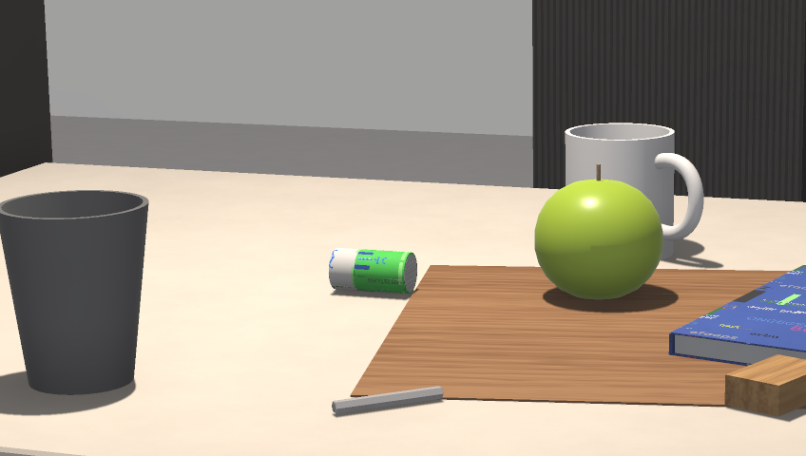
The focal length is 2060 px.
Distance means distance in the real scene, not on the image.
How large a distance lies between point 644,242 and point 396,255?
6.11 inches

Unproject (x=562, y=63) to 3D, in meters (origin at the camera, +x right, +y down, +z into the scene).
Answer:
(0.210, -0.218, 2.728)

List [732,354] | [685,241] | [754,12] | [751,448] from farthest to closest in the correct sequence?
[754,12] → [685,241] → [732,354] → [751,448]

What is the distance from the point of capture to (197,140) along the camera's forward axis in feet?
19.459

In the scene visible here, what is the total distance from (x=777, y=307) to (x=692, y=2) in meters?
1.516

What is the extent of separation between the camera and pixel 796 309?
3.852 ft

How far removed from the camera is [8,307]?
127.1 centimetres

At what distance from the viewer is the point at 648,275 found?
1.245 meters

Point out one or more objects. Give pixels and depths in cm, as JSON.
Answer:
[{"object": "cup", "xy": [76, 286], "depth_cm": 106.1}, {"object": "block", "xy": [768, 386], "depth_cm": 101.8}]

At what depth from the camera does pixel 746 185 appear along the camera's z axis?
2672 millimetres

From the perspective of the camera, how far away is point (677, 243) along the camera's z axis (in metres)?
1.416

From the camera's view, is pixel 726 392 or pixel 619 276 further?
pixel 619 276

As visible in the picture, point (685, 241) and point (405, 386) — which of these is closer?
point (405, 386)

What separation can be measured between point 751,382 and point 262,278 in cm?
40.9

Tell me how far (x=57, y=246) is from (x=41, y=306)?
3.5 cm

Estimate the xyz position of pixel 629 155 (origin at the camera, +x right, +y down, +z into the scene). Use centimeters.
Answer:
(14.7, -4.7, 134.3)

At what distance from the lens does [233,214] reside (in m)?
1.544

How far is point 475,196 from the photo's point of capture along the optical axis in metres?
1.597
